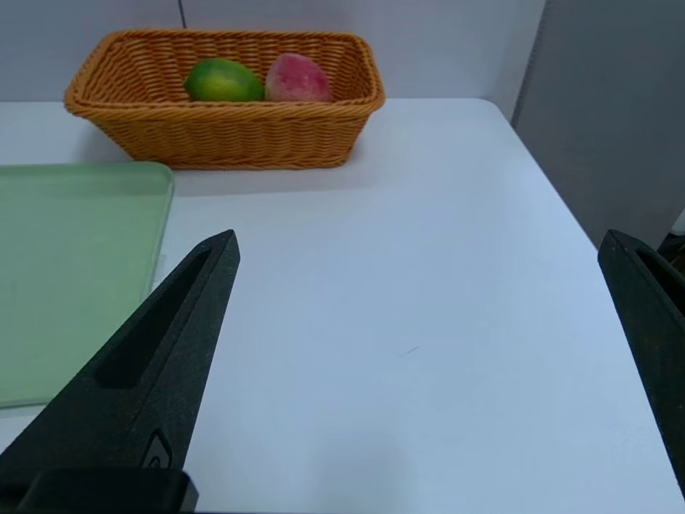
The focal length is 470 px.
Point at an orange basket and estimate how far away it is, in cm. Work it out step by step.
Position in the image: (176, 132)
Edge pixels: (65, 96), (382, 103)
Size in the image = sqrt((382 - 65)^2 + (103 - 96)^2) = 317 px
Real size: about 28.4 cm
Distance from the camera = focal length * real size / size in the image = 470 * 28.4 / 317 = 42.1 cm
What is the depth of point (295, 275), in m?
0.40
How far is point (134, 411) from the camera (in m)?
0.07
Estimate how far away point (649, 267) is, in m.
0.10
